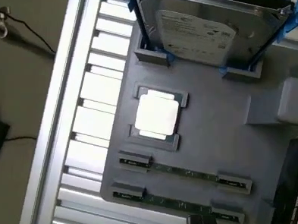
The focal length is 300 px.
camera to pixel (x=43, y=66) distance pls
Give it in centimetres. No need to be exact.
125 cm
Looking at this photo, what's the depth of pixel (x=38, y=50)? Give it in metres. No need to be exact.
0.70 m
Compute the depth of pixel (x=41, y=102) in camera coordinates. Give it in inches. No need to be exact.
49 in
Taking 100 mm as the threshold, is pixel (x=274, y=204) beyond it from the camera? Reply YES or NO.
YES
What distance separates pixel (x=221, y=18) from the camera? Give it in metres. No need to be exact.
0.20 m
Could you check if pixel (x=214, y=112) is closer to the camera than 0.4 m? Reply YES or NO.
YES
